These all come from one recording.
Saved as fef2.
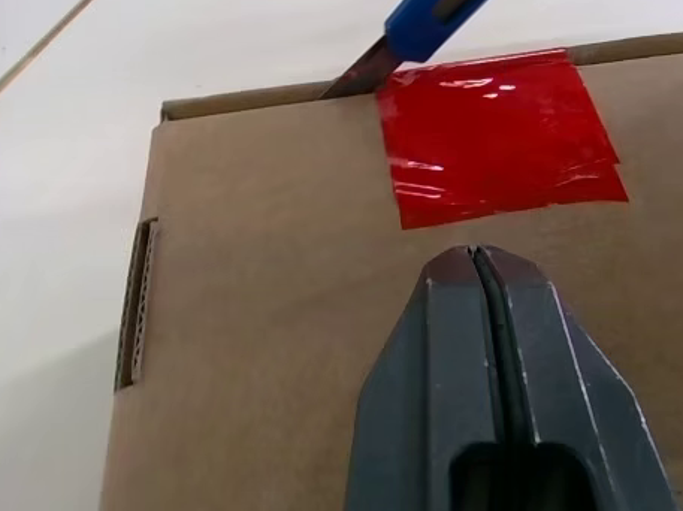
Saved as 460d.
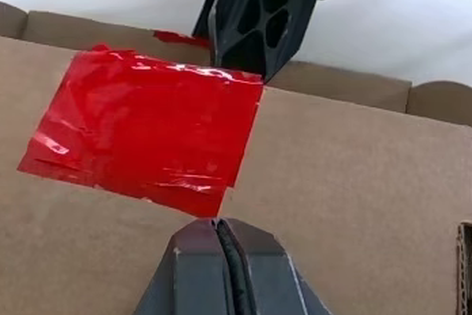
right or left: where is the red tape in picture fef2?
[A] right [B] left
A
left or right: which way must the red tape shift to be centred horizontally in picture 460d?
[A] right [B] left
A
